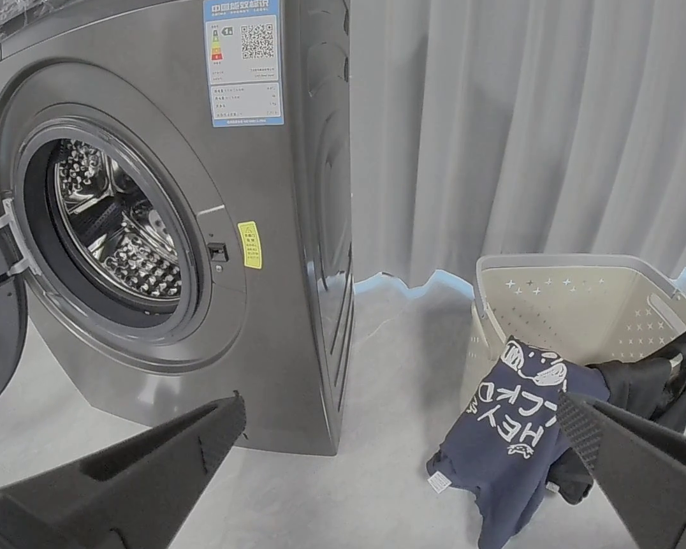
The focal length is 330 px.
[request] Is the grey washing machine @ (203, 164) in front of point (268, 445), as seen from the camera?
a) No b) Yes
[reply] b) Yes
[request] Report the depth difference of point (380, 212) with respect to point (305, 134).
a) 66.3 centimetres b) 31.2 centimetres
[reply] a) 66.3 centimetres
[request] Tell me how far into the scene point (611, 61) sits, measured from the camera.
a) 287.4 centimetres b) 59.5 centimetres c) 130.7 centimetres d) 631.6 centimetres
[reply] b) 59.5 centimetres
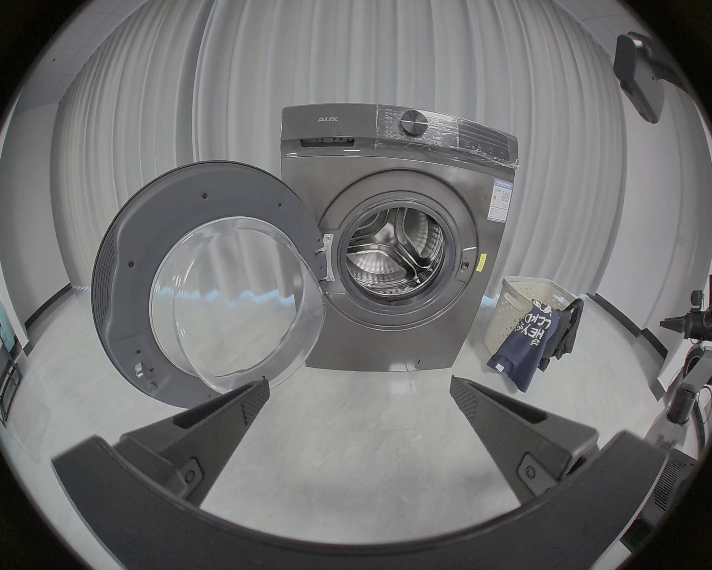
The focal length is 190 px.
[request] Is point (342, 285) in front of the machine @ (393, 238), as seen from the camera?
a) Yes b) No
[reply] a) Yes
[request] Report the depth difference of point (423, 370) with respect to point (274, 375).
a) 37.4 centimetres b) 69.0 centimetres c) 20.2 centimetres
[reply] a) 37.4 centimetres
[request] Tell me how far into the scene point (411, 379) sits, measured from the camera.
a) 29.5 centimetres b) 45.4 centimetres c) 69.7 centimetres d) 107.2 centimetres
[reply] c) 69.7 centimetres
